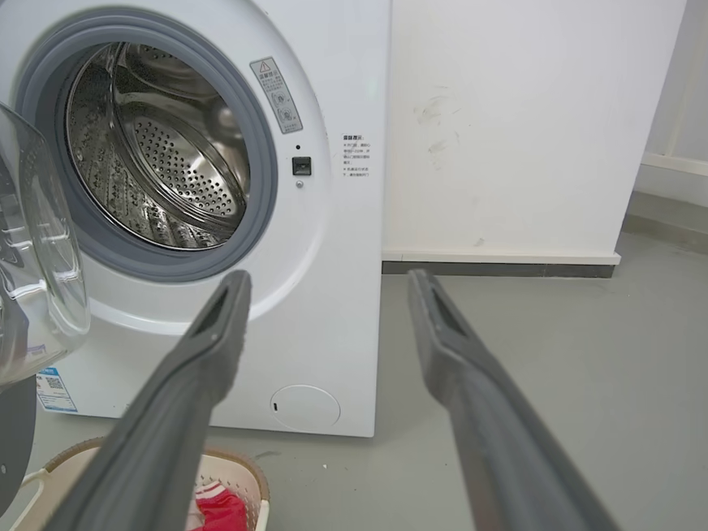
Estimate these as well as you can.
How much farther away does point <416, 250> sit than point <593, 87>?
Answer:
Close to 0.217 meters.
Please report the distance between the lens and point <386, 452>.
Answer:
It's roughly 0.689 meters from the lens.
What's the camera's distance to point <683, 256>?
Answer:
Its depth is about 1.295 meters.
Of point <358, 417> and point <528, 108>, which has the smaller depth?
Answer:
Point <358, 417> is closest.
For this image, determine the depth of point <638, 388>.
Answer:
0.820 meters, roughly.
